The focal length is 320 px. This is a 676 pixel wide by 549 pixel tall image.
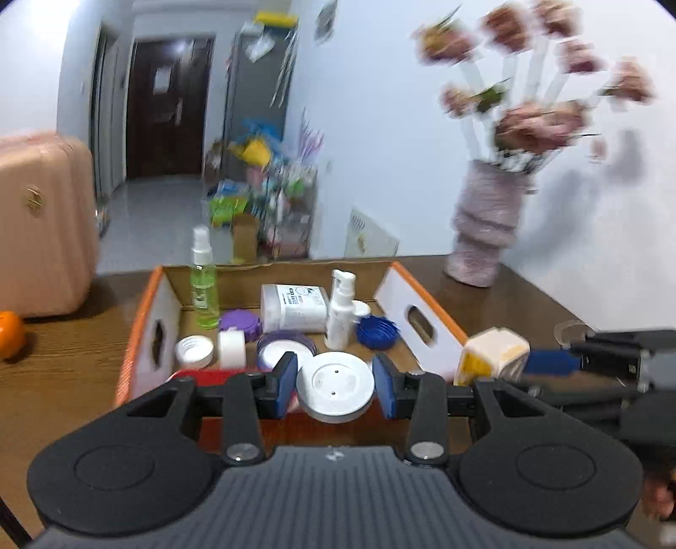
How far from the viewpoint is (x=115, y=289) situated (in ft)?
1.33

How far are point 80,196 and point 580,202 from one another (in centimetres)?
90.1

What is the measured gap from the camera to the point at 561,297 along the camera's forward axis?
1.949 feet

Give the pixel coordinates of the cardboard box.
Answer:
(422, 296)

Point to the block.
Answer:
(492,352)

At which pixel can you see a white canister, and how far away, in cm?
(293, 305), 36.9 cm

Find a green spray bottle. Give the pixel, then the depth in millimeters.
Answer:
(205,291), 344 millimeters

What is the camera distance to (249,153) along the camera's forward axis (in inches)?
92.77

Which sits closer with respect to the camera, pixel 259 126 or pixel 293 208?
pixel 293 208

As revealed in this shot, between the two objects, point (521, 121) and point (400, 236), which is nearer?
point (521, 121)

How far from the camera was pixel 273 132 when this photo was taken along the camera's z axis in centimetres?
226.2

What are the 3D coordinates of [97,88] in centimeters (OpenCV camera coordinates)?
(-254.5, -204.9, 214.8)

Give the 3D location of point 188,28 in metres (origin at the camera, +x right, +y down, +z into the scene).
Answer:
(-2.004, -3.409, 2.868)

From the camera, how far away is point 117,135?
3065 mm

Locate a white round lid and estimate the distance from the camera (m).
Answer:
(335, 392), 0.126 m

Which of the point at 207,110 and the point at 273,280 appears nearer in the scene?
the point at 273,280

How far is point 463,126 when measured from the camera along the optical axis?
0.84 meters

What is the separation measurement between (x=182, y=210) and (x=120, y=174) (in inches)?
67.72

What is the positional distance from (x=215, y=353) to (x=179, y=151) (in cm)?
445.1

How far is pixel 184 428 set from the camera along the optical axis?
65mm

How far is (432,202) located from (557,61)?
643 millimetres

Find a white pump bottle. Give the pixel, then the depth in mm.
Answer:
(340, 312), 349 mm

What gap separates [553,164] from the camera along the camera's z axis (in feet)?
1.88
